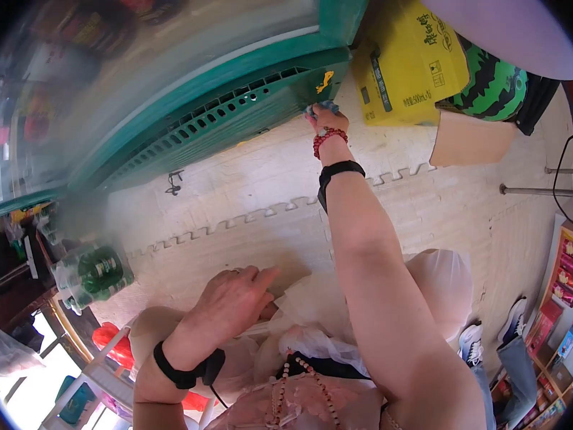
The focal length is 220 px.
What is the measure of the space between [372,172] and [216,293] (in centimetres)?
45.2

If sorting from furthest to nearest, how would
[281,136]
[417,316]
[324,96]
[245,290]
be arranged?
1. [281,136]
2. [324,96]
3. [245,290]
4. [417,316]

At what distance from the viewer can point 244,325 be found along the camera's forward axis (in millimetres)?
250

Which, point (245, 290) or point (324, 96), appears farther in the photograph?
point (324, 96)

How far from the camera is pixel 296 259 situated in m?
0.57

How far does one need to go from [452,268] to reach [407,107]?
25.2 centimetres

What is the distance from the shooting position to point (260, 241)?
0.57 metres

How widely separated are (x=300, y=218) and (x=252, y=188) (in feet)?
0.47

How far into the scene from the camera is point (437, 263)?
0.659ft

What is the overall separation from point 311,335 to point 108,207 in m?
0.74

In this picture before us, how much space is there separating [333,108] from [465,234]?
54.4cm

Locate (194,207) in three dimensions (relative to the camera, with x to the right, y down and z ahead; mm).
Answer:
(-253, -23, 569)

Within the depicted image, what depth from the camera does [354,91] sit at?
0.48m

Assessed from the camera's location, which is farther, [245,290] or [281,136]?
[281,136]

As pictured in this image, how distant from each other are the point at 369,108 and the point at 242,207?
398 mm

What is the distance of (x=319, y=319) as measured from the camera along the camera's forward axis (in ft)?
1.07

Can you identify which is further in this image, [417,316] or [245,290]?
[245,290]

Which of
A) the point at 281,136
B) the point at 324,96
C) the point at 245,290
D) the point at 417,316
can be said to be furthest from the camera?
the point at 281,136

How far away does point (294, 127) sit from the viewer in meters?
0.52

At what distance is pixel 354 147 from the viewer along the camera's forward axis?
50.9 cm

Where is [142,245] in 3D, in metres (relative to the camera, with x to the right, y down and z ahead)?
(-0.471, 0.097, 0.601)

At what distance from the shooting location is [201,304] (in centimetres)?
24.2

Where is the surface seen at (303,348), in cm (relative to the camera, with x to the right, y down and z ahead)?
(2.6, 20.2, 29.1)
